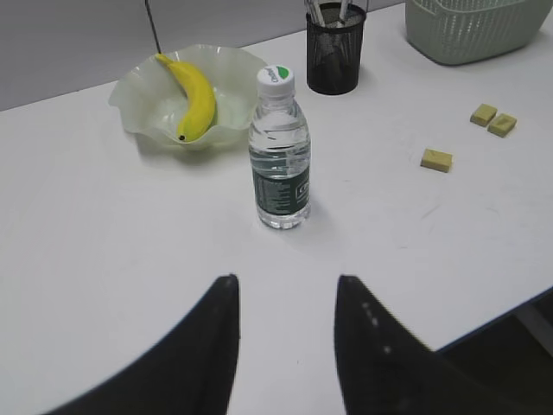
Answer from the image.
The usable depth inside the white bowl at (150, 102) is 51 millimetres.
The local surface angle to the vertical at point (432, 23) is 9 deg.
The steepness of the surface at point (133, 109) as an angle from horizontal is 60 deg.
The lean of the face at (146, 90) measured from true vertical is 36 deg.
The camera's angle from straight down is 42 deg.
